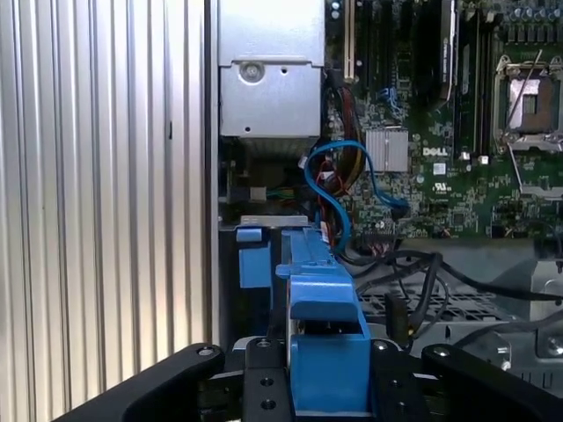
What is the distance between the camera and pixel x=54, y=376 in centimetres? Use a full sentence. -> The scene depth at pixel x=54, y=376 is 38.2 cm.
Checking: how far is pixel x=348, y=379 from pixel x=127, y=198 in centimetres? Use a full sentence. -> The segment joining pixel x=348, y=379 and pixel x=127, y=198 has a length of 34.1 cm.
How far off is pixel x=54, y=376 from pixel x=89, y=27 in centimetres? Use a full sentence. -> Pixel x=89, y=27 and pixel x=54, y=376 sit about 38.3 cm from each other.
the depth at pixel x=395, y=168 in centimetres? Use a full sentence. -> In camera coordinates, pixel x=395, y=168 has a depth of 36.0 cm.
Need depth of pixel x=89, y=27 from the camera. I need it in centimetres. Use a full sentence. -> The distance between the lens and pixel x=89, y=27 is 36.8 cm.
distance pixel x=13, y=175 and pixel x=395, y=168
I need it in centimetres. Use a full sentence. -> Between pixel x=13, y=175 and pixel x=395, y=168, the distance is 40.6 cm.
